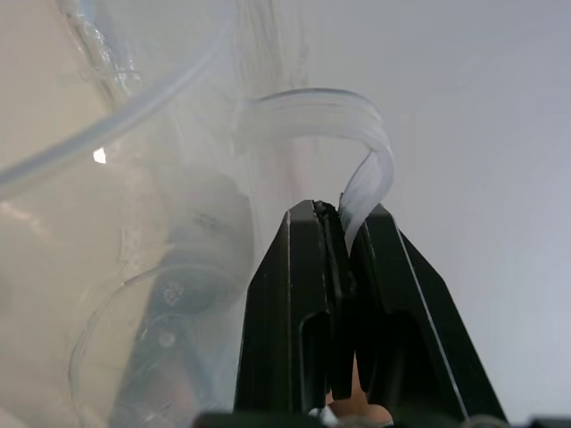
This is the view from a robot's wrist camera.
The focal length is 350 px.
[request] 10 centimetres: is the point at (x=354, y=191) farther than that from the camera? Reply YES or NO.
[reply] NO
[request] Would you say the point at (x=307, y=208) lies more than 5 centimetres from where the camera is? Reply YES or NO.
[reply] YES
[request] Say which is more distant from the camera: the point at (x=347, y=250) or the point at (x=307, y=56).
[reply] point at (x=307, y=56)
[request] distance camera the point at (x=355, y=225)
[cm]
[reply] 7.1
[request] What depth does the camera see the point at (x=458, y=325) at in cm?
[reply] 6.0
[request] the depth at the point at (x=360, y=211) in cm?
[reply] 7.2
